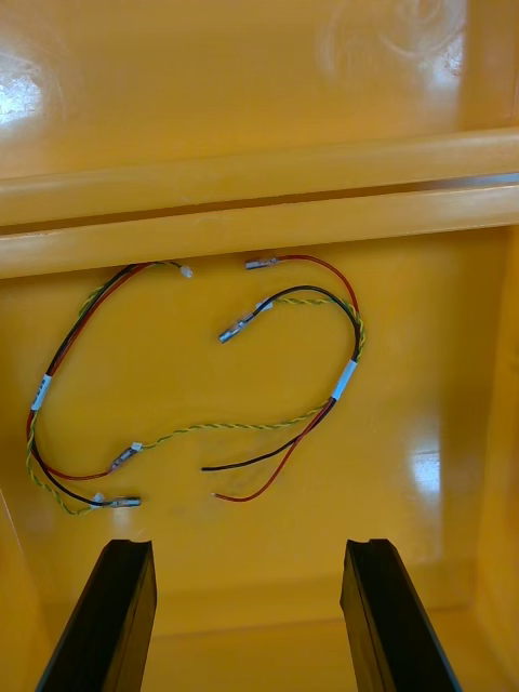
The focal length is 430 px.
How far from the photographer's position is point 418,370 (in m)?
0.242

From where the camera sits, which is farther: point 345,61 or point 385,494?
point 385,494

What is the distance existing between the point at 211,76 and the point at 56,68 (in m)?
0.068

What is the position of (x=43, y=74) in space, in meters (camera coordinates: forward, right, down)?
(0.188, -0.092, -0.121)

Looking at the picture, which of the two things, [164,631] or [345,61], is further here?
[164,631]

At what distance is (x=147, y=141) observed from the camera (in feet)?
0.648

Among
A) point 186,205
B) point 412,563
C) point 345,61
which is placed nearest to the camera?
point 186,205

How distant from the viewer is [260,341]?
0.232m

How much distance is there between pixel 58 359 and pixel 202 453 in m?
0.097

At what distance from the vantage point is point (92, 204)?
0.147 metres

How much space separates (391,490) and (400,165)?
0.653 ft

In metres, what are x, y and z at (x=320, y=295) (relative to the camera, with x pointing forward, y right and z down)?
(0.225, 0.037, -0.026)

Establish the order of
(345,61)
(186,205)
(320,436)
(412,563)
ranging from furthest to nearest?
1. (412,563)
2. (320,436)
3. (345,61)
4. (186,205)

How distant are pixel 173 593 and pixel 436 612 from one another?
0.616 feet

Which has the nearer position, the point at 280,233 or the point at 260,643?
the point at 280,233

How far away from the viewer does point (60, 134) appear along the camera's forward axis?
19.5cm

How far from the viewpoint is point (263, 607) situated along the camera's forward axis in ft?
0.970

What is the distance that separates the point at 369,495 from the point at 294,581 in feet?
0.270

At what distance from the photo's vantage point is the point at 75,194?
0.479 ft

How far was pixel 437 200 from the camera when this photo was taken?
151 mm

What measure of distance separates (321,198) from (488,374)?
16.2 cm

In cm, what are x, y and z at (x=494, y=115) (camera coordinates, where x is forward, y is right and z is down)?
(20.1, 11.7, -11.0)

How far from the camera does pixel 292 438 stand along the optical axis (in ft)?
0.827
